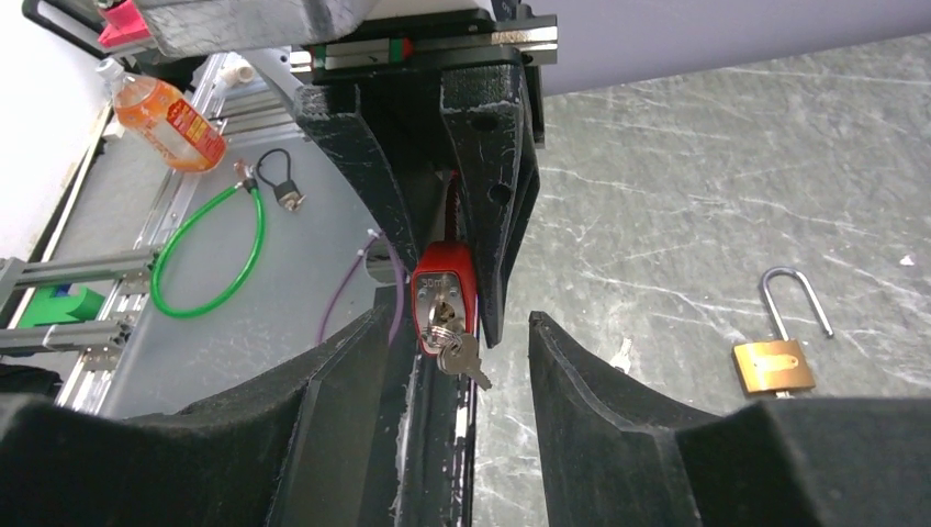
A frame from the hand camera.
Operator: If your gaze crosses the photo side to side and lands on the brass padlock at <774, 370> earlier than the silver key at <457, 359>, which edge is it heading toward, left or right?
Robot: Left.
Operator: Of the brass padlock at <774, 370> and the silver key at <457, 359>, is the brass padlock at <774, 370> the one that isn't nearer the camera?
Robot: Yes.
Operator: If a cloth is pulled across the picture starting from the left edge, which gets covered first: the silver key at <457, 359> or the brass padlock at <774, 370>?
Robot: The silver key.
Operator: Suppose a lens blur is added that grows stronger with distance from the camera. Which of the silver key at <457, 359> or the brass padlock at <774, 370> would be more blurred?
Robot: The brass padlock.
